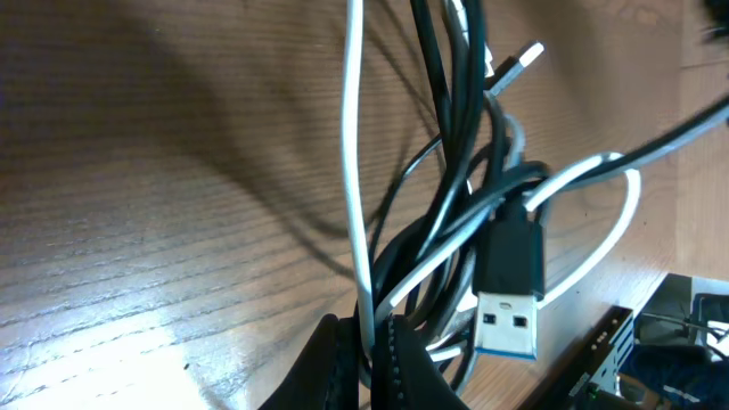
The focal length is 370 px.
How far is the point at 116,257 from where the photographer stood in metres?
0.134

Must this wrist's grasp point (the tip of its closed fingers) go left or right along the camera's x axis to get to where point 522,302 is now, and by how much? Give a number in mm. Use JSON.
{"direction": "right", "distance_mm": 46}

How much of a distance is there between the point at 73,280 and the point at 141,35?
9.0 cm

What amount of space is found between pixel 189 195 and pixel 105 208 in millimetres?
29

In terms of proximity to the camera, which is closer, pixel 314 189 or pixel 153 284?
pixel 153 284

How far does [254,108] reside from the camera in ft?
0.537

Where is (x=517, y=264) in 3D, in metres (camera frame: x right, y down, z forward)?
(0.045, 0.018, 0.111)

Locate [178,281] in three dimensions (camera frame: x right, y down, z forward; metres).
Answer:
(-0.076, 0.031, 0.148)

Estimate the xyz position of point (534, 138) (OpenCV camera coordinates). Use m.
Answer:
(0.153, -0.061, 0.337)

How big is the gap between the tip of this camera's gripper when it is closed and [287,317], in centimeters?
9.7

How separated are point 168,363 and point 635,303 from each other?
693 millimetres

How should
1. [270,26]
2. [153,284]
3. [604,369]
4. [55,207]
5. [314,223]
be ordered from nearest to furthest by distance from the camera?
[55,207] → [153,284] → [270,26] → [314,223] → [604,369]

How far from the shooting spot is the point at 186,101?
0.477ft

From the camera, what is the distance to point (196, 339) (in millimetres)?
154

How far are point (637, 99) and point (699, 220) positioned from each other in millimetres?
372

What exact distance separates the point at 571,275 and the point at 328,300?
1.063ft

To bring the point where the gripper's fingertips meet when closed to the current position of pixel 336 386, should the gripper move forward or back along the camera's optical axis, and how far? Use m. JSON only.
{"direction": "back", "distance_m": 0.030}

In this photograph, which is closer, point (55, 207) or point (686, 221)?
point (55, 207)

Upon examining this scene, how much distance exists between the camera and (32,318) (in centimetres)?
12.0

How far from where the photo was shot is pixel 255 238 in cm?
16.8

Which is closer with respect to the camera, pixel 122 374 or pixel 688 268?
pixel 122 374

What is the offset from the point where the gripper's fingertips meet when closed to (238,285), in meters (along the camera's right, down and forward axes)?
(-0.056, 0.002, 0.069)

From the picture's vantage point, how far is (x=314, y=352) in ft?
0.237

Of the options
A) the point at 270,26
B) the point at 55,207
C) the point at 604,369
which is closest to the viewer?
the point at 55,207

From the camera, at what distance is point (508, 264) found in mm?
112

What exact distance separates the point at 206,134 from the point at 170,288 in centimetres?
6.4

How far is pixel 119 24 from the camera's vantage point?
13.0 cm
